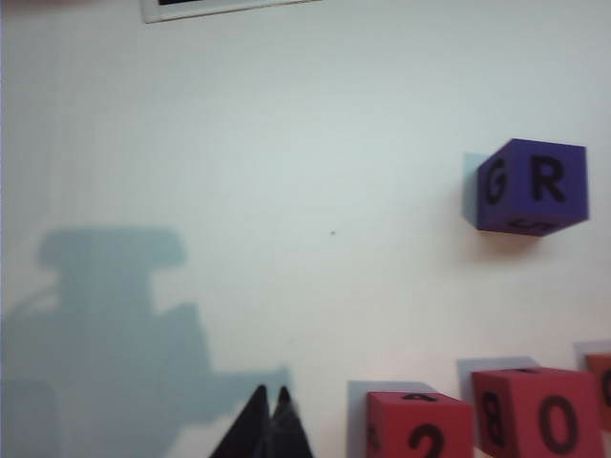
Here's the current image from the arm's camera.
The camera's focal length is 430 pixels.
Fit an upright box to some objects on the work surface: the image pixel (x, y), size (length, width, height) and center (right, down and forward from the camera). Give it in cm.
1. purple cube: [528, 187], [5.2, 5.2, 5.1], [15.2, -2.4, 29.8] cm

